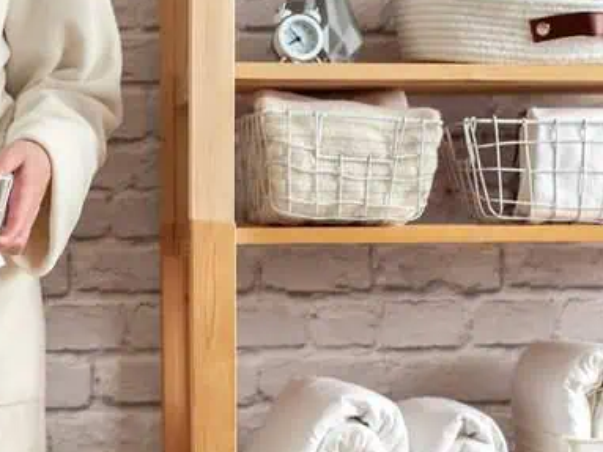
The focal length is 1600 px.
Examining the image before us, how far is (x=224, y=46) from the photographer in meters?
1.93

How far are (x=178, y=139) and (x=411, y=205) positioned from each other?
38 cm

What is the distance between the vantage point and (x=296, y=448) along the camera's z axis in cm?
195

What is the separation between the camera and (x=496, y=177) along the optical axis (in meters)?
2.14

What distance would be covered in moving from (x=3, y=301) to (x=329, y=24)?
540 mm

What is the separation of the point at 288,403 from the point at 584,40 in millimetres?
579

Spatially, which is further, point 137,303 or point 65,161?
point 137,303

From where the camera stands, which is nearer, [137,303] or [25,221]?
[25,221]

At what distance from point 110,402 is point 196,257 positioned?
16.5 inches

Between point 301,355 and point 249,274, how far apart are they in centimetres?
14

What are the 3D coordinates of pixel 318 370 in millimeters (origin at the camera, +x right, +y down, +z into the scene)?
(25, 207, 2293)

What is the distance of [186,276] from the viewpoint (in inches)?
78.5

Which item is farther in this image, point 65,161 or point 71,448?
point 71,448

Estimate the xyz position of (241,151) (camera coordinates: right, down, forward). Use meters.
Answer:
(-0.08, -0.10, 2.09)

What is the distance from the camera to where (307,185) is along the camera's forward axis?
194 cm

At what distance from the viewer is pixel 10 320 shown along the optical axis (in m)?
1.91

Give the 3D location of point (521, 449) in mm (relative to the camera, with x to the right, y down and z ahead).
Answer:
(297, 303, 2187)

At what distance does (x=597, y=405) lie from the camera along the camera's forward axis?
204 centimetres

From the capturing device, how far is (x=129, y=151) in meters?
2.24

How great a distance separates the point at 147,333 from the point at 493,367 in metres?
0.50

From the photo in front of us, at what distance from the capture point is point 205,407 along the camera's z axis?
1.92m
